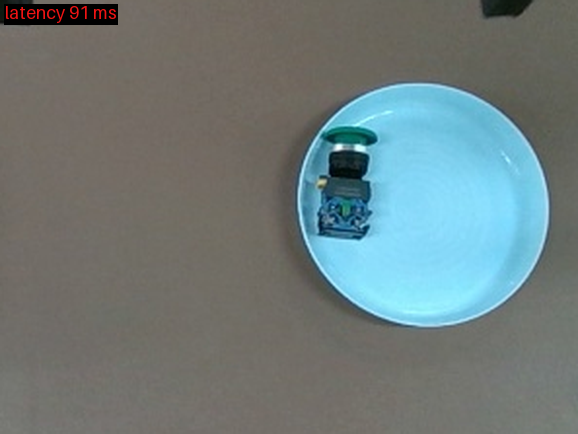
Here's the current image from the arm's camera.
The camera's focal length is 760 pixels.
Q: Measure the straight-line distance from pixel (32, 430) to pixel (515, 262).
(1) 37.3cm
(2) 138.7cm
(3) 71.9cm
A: 1
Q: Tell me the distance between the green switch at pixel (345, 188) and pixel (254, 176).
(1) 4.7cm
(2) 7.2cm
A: 2
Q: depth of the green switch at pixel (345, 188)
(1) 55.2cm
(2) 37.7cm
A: 1
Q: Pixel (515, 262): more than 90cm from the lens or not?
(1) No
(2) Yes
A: 1
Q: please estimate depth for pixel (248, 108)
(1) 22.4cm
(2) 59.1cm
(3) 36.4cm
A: 2
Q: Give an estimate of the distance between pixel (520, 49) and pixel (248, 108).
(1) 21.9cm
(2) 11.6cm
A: 1
